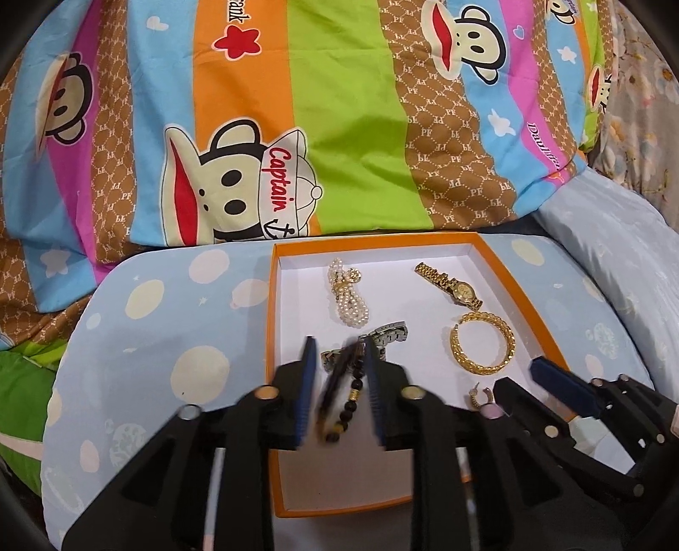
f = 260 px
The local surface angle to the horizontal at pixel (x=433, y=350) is 0 deg.
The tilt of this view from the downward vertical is 45 deg.
